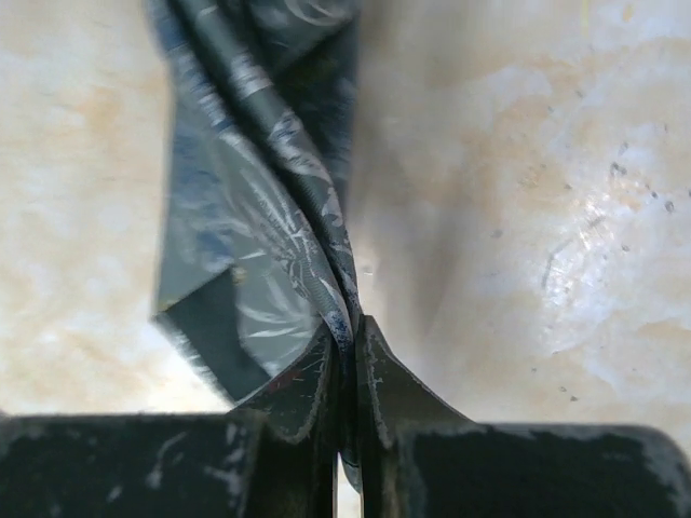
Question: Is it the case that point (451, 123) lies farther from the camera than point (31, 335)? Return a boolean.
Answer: False

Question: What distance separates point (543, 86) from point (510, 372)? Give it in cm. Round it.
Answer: ~10 centimetres.

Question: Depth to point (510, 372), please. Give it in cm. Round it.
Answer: ~17 centimetres.

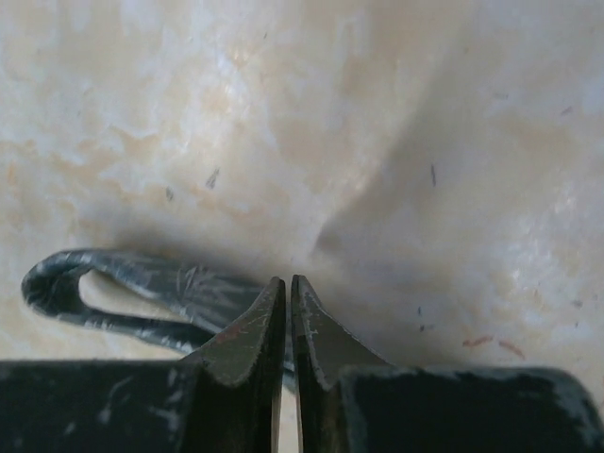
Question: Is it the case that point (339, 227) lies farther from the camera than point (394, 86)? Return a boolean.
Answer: True

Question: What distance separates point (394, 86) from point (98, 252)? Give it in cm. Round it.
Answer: ~14 centimetres.

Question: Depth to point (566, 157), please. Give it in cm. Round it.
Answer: ~13 centimetres.

